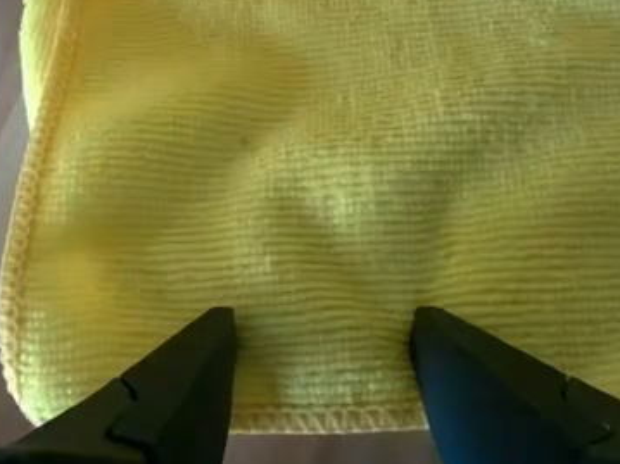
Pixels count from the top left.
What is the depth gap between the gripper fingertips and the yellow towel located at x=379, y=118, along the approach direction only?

~18 mm

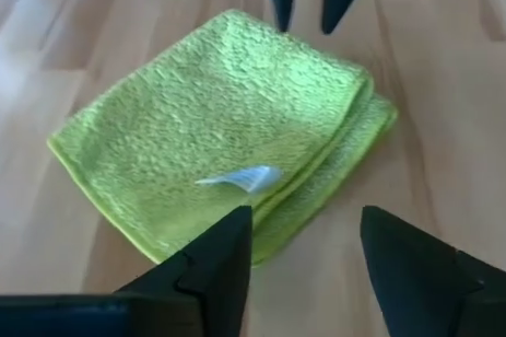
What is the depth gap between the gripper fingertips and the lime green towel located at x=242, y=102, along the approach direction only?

~131 mm

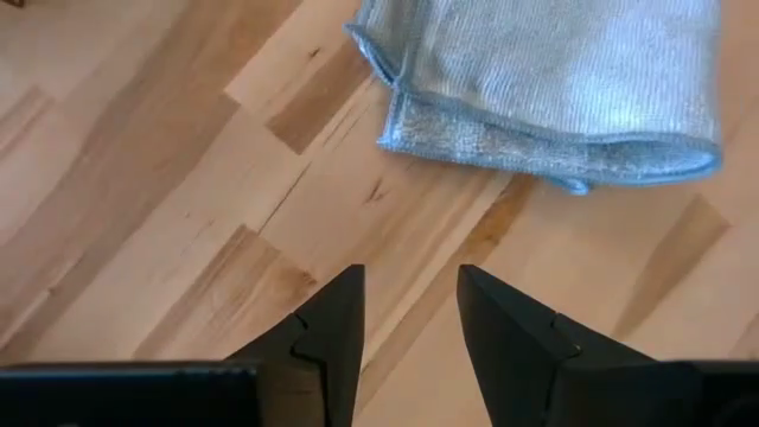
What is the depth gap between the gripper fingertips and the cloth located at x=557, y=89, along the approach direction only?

~93 mm

